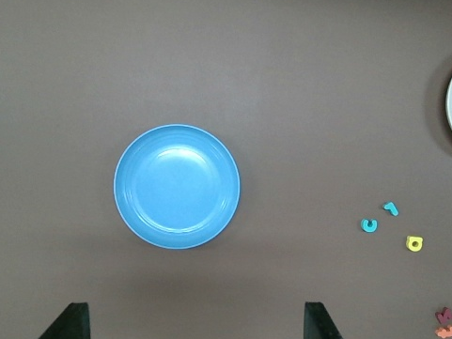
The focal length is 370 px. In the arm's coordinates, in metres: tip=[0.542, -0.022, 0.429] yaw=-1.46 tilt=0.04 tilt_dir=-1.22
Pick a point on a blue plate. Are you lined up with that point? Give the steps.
Blue plate: pixel (176, 186)
Going straight down, the gripper lands at: (203, 190)
Error right in the image ≈ -0.045 m
Error up in the image ≈ 0.007 m
Image right, in the arm's axes = (cos(yaw), sin(yaw)) = (cos(-1.46), sin(-1.46)) = (0.111, -0.994)
Image up, in the arm's axes = (-sin(yaw), cos(yaw)) = (0.994, 0.111)
Move = error right * image right + error up * image up = -0.045 * (0.111, -0.994) + 0.007 * (0.994, 0.111) = (0.002, 0.046) m
New position = tip + move = (0.542, -0.022) + (0.002, 0.046) = (0.544, 0.024) m
Distance to move = sqrt(0.002^2 + 0.046^2) = 0.046 m
Lined up (within 0.02 m)? 0.046 >= 0.02, so no
